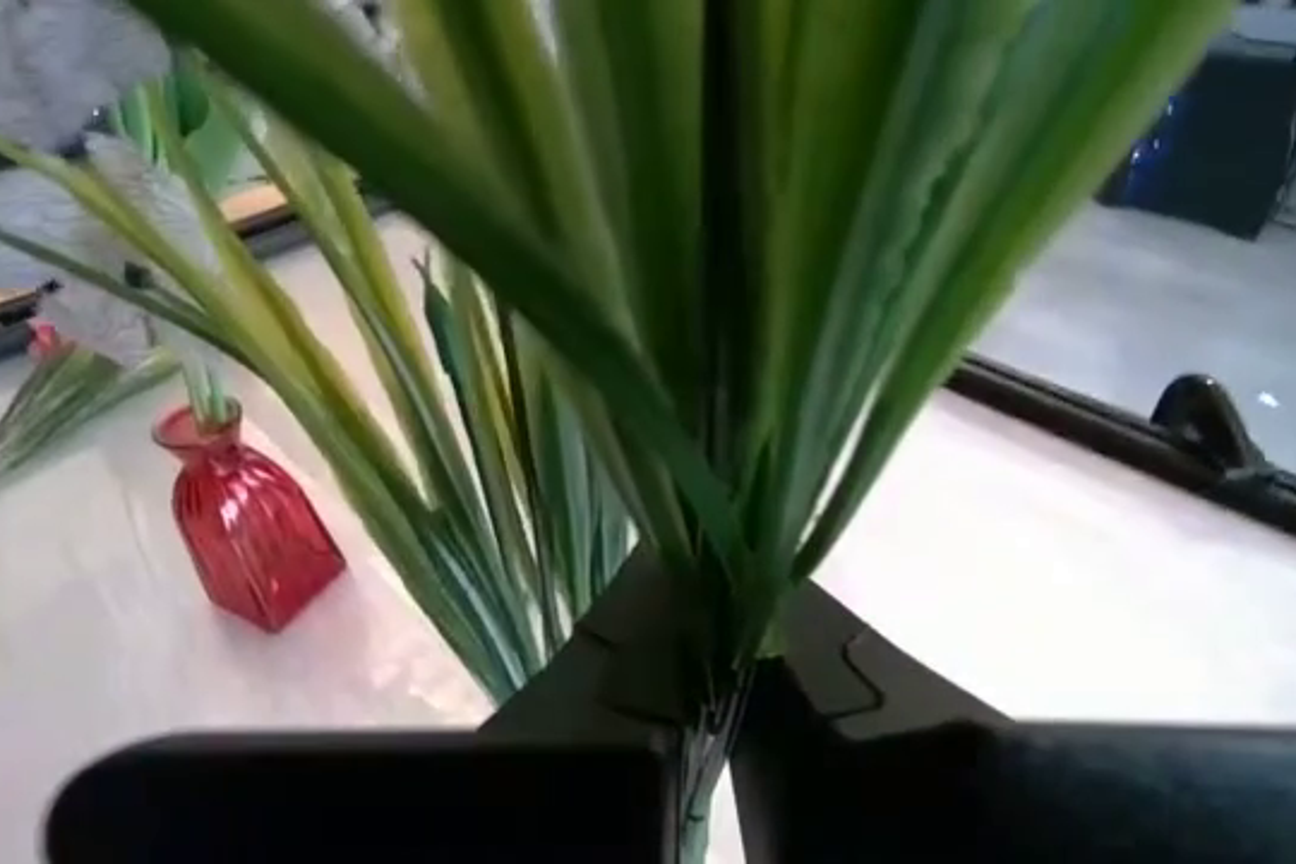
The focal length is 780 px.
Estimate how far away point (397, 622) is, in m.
0.392
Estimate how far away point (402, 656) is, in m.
0.376
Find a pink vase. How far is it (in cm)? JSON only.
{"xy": [265, 553], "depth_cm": 36.8}
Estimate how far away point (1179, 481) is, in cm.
40.8
